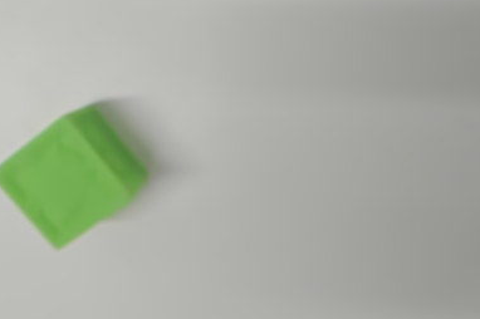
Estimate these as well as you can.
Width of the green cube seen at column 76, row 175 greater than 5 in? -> No
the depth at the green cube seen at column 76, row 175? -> Around 344 mm
